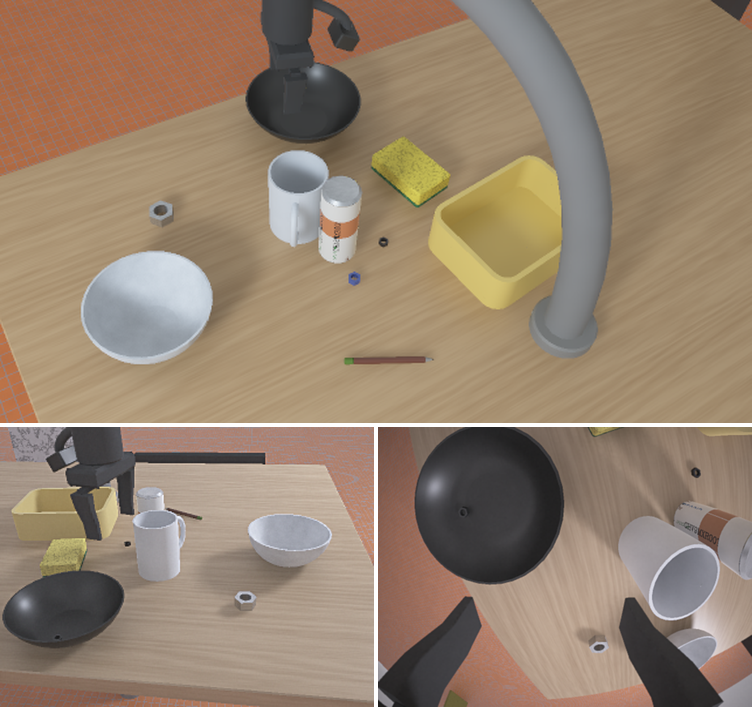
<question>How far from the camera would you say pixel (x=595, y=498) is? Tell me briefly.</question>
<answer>21.6 centimetres or so.</answer>
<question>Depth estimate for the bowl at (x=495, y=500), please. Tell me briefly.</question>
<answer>It's about 21.2 centimetres away.</answer>
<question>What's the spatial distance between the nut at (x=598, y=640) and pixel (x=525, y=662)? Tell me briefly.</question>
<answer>About 17.0 centimetres apart.</answer>
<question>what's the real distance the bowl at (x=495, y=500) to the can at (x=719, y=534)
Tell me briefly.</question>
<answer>approx 25.2 centimetres</answer>
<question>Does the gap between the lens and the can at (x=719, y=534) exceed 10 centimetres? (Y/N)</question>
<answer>Y</answer>
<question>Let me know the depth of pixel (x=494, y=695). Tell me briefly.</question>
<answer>Looks like 194.8 centimetres.</answer>
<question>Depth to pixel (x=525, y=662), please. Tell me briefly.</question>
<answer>Close to 36.0 centimetres.</answer>
